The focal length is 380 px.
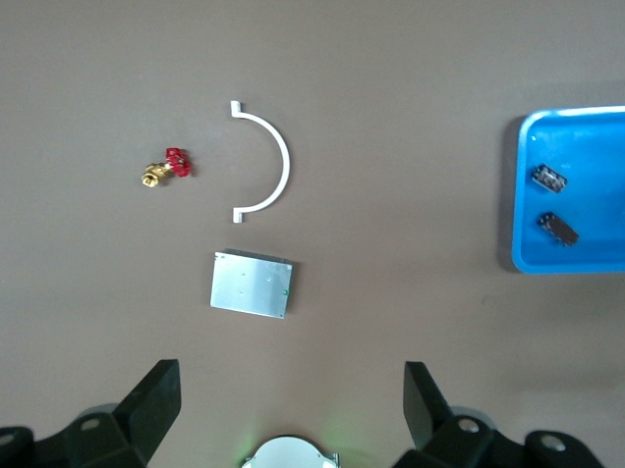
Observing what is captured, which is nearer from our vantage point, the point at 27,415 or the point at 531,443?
the point at 531,443

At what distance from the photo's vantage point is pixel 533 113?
0.584 metres

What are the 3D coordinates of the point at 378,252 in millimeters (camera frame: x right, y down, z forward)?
(116, 33, 667)

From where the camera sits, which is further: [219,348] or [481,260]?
[219,348]

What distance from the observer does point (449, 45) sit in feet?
1.969

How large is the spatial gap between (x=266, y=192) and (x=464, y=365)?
48.1 centimetres

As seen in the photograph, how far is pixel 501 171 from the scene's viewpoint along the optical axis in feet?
2.074

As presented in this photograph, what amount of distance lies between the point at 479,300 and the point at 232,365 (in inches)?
18.53

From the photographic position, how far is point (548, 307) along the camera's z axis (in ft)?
2.203

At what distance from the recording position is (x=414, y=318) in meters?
0.686

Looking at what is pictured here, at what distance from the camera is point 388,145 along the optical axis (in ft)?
2.077

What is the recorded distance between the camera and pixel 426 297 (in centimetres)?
67.8

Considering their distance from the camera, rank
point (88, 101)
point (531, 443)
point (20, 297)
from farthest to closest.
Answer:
point (20, 297) > point (88, 101) > point (531, 443)

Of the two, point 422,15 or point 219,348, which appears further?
point 219,348

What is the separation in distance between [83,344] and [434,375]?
2.203 feet

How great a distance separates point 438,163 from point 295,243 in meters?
0.279

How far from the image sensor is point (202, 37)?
0.614 metres

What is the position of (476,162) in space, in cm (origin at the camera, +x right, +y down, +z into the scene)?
(27.3, -11.9, 63.1)

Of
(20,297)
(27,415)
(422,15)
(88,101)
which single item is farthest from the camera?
(27,415)

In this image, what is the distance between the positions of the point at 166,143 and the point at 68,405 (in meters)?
0.560

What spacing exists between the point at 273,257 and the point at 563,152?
51.5 centimetres

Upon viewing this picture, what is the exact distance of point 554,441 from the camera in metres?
0.094

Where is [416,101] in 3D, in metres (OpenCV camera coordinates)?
(0.168, -0.215, 0.618)
